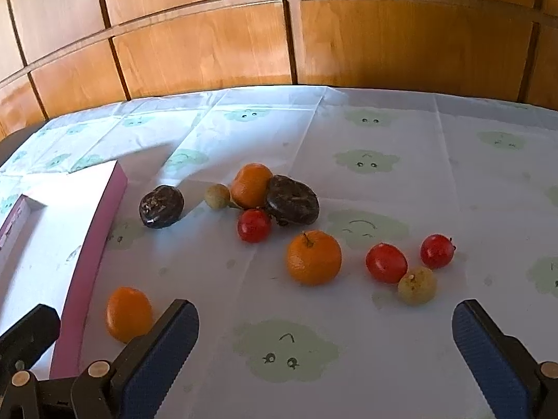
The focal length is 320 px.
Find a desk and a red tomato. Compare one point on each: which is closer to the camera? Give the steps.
Desk: at (513, 207), depth ≈ 27.7 cm
Red tomato: at (255, 225), depth ≈ 24.8 cm
Comparison: 24.8 < 27.7
Closer: red tomato
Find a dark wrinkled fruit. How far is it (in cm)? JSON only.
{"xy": [160, 205], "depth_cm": 26.1}
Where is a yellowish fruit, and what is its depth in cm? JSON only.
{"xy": [416, 286], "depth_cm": 20.1}
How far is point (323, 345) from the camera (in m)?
0.19
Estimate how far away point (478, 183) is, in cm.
30.4
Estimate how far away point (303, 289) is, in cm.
22.6
